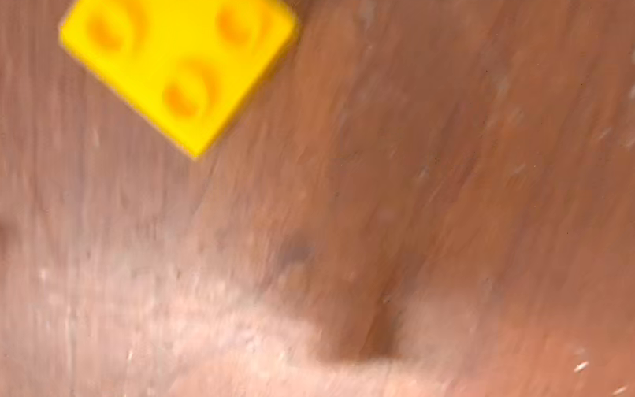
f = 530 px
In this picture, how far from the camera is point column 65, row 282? 5.4 in.
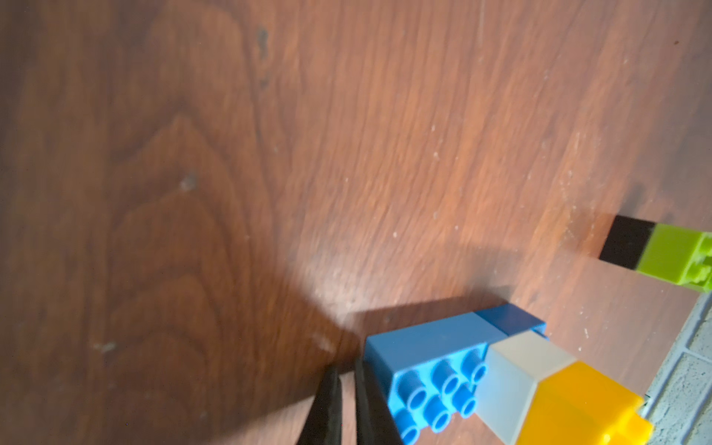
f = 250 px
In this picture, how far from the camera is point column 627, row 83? 5.1 in.
